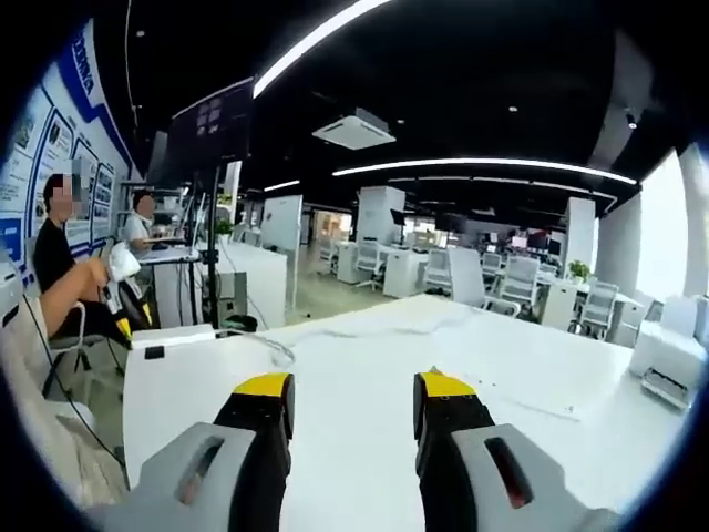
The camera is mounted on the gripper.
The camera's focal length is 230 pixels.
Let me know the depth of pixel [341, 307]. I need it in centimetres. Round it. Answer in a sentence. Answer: Measured from the camera, pixel [341, 307] is 310 cm away.
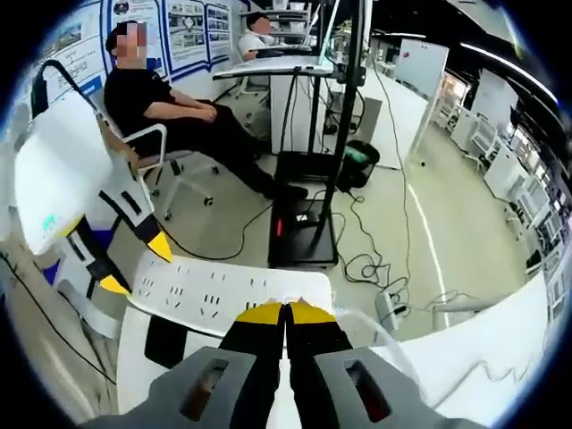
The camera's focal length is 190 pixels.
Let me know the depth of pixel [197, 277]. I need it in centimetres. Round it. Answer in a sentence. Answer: Measured from the camera, pixel [197, 277] is 17 cm away.
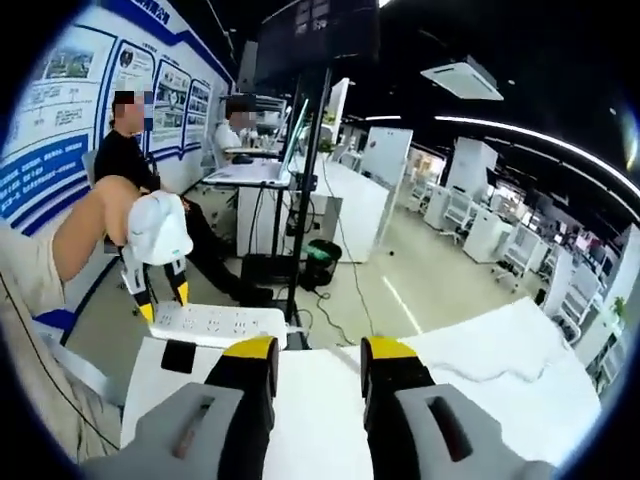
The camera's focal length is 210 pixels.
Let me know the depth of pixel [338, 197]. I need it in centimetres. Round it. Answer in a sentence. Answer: Measured from the camera, pixel [338, 197] is 166 cm away.
